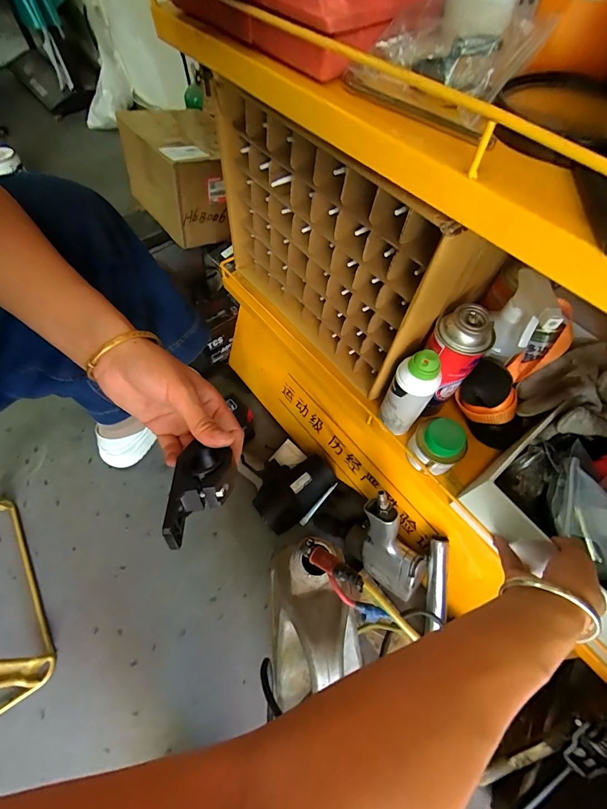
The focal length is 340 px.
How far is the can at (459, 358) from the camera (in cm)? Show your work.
Endpoints: (493, 325), (425, 412)
Physical span ≈ 14.3 cm
Span in pixels = √((493 - 425)² + (412 - 325)²) = 110 px
Distance from the camera = focal length · physical span / span in pixels = 340 · 14.3 / 110 = 44.2 cm
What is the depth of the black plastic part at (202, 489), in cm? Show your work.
Endpoints: (198, 441), (173, 550)
Physical span ≈ 7.7 cm
Span in pixels = √((198 - 173)² + (550 - 441)²) = 112 px
Distance from the camera = focal length · physical span / span in pixels = 340 · 7.7 / 112 = 23.4 cm
